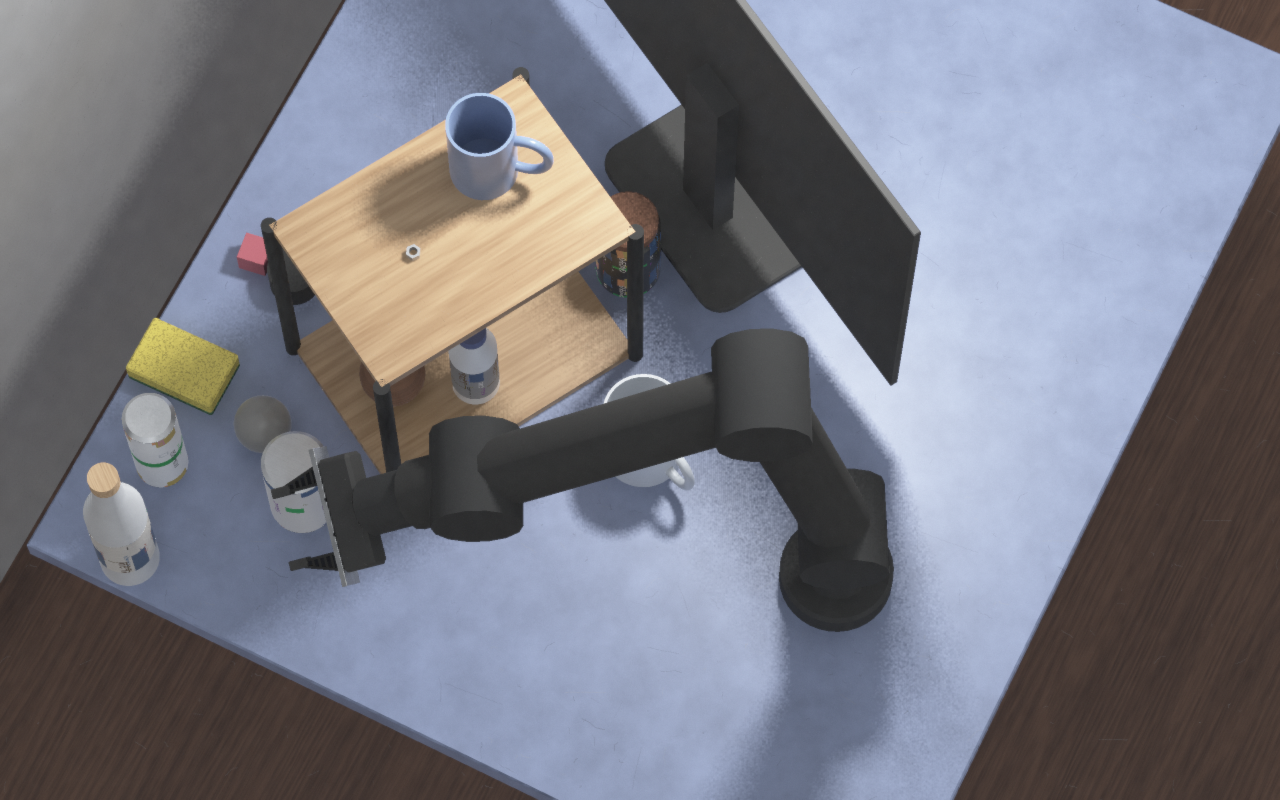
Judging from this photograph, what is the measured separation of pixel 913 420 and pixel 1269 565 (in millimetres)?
870

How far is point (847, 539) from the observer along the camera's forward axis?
3.980 m

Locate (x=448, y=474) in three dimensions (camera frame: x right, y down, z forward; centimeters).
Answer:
(-17.6, 6.9, 384.5)

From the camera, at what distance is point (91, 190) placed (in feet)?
15.160

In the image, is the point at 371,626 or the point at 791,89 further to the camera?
the point at 371,626

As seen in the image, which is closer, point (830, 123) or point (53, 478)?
point (830, 123)

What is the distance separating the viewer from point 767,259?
14.094 feet

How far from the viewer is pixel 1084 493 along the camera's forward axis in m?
4.213

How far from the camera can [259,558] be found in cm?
418.7

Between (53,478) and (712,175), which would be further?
(53,478)

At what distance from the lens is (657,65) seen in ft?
13.949

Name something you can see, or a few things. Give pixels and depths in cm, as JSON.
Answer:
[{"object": "can", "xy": [283, 470], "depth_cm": 409.1}, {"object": "sponge", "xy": [183, 366], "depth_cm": 423.4}]

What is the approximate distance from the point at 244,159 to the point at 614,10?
96.8 cm

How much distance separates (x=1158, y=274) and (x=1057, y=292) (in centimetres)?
10.7

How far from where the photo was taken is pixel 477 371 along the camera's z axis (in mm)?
4153

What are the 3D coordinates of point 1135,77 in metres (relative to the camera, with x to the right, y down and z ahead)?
(0.520, -0.338, 4.383)

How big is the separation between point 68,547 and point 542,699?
50.2 cm

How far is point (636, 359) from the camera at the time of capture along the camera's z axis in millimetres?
4259
